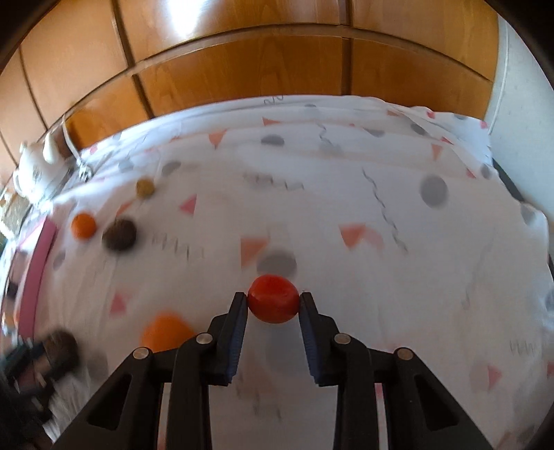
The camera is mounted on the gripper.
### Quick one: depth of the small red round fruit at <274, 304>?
11.1 centimetres.

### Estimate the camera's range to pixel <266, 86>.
30.1 centimetres.

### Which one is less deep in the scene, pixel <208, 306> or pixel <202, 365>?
Pixel <202, 365>.

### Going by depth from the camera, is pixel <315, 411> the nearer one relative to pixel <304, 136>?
Yes.

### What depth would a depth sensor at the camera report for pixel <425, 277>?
13.8 centimetres.

